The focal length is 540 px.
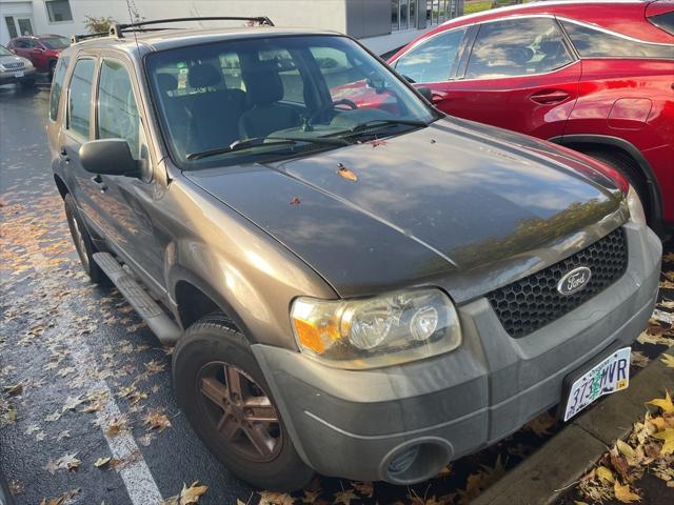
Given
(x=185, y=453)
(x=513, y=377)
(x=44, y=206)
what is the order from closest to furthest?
(x=513, y=377)
(x=185, y=453)
(x=44, y=206)

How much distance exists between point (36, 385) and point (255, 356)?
2.26m

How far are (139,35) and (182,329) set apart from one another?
219cm

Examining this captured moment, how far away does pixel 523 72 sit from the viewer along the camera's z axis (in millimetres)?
4344

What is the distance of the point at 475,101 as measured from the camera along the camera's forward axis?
4543mm

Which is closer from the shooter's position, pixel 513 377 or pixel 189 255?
pixel 513 377

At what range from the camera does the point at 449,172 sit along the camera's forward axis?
239cm

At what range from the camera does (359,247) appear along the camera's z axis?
6.11 ft

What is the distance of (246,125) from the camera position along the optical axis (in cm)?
280

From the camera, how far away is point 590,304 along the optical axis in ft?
6.75

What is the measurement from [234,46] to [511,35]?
2550mm

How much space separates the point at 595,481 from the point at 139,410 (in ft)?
7.82

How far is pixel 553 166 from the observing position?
249cm

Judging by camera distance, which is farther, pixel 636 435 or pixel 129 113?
pixel 129 113

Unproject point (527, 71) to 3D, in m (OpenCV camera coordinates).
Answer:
(1.53, -1.46, 4.33)

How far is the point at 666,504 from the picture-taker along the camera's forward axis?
2.17 meters

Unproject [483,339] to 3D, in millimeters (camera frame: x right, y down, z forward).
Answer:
(480, 284, 1756)

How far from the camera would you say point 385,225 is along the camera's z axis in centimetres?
198

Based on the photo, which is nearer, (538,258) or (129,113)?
(538,258)

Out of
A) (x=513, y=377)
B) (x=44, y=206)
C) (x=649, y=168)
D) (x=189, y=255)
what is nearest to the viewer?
(x=513, y=377)

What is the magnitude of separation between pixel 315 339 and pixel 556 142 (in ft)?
10.3

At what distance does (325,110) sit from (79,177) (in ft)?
6.51

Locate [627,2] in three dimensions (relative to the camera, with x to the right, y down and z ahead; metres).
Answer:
(2.13, -1.84, 3.96)
